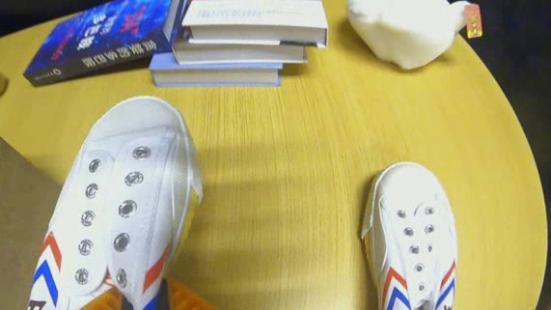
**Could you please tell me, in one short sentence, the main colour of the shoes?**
The shoes are mainly white.

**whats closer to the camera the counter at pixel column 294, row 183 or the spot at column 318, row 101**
counter at pixel column 294, row 183

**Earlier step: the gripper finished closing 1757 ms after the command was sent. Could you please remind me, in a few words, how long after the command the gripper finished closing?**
1757 ms after the command

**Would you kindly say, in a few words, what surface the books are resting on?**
A yellowish wooden table

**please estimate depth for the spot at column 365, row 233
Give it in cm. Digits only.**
28

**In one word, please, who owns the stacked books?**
Unknown

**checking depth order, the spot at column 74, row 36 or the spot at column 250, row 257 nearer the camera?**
spot at column 250, row 257

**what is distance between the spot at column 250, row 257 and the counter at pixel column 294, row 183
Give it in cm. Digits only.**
9

